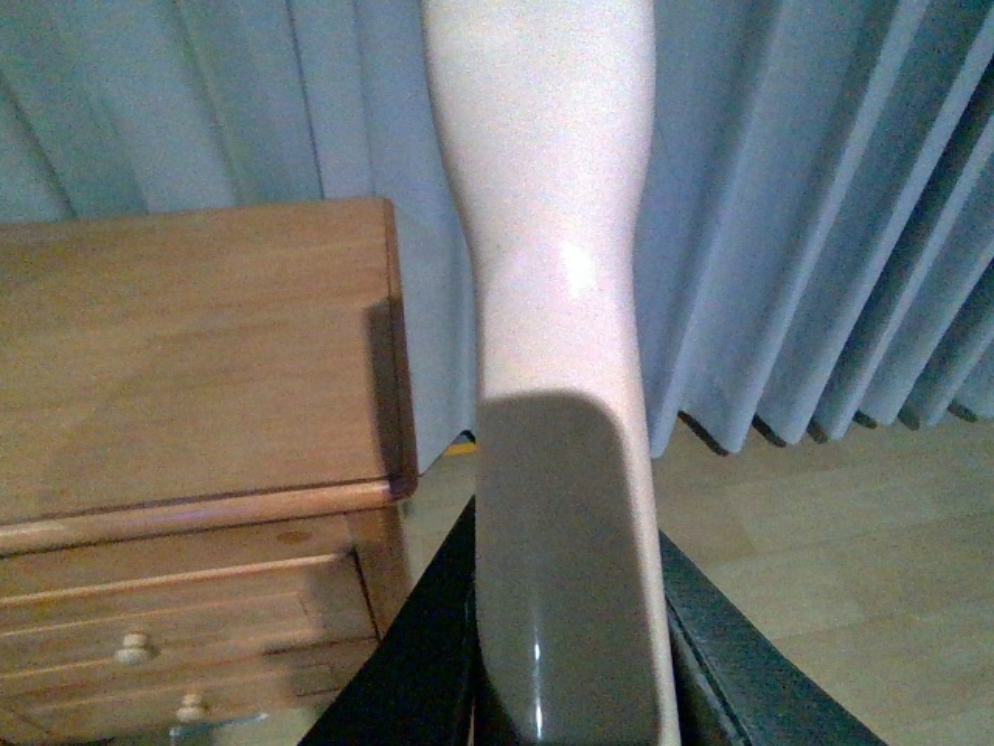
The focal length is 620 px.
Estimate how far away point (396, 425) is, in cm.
43.9
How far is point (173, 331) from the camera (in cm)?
51.3
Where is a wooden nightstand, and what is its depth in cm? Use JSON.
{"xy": [208, 465], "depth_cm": 41.1}
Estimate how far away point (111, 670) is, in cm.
53.4
